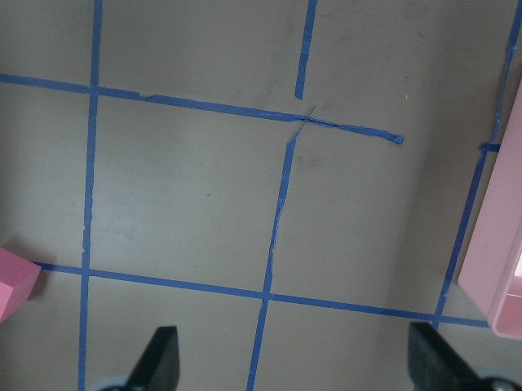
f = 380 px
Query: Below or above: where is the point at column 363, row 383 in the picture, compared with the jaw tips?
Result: In the picture, the point at column 363, row 383 is below the jaw tips.
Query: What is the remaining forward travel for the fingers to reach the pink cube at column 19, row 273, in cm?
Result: The pink cube at column 19, row 273: 30.3 centimetres.
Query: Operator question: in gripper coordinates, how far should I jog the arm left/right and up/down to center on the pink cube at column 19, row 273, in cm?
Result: Move 32.0 centimetres to the left and 7.0 centimetres down.
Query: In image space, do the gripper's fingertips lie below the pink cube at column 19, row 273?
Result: Yes.
